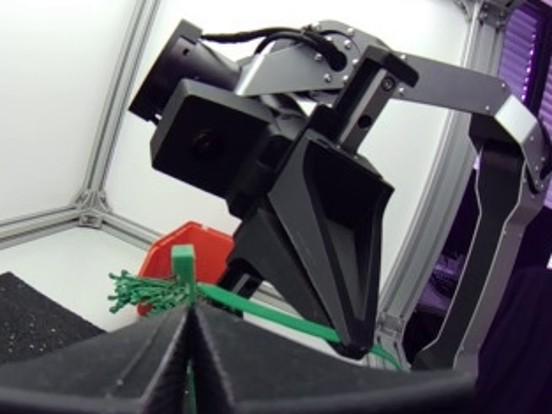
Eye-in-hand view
[request] In this picture, how far from the camera is the spot at x=74, y=18 (millimeters)? Just the number.
[reply] 620
[request] the depth at the spot at x=208, y=266 (millimeters)? Just the number.
[reply] 735
[request] Find the depth of the spot at x=417, y=108. Measure in millimeters. Just the number.
[reply] 779
